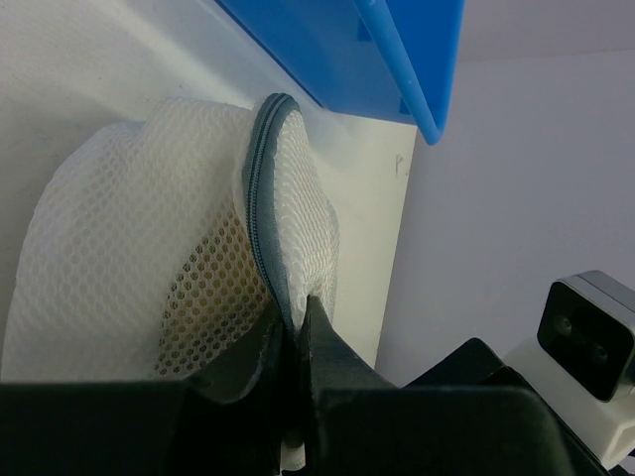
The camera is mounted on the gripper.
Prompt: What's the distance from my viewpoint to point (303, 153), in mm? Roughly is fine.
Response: 146

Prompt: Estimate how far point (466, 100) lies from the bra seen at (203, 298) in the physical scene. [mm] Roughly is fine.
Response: 857

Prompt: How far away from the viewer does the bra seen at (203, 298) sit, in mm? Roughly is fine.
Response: 134

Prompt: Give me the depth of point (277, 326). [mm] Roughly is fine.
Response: 114

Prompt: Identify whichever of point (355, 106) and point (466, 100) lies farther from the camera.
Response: point (466, 100)

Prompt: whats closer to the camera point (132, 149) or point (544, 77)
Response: point (132, 149)

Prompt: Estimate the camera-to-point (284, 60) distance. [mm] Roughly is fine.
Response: 330

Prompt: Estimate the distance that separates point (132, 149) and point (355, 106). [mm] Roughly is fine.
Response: 273

